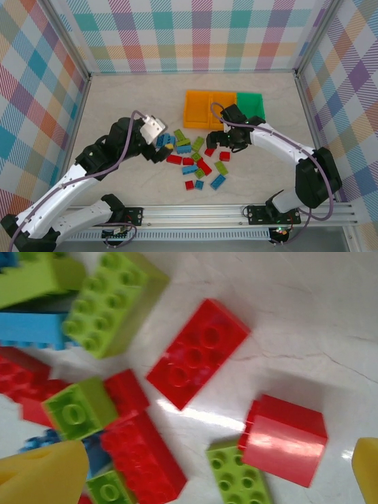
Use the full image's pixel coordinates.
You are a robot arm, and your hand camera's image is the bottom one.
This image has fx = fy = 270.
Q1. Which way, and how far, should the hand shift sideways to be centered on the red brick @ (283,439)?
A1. 3.4 cm to the right

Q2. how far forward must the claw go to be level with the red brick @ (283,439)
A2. 3.8 cm

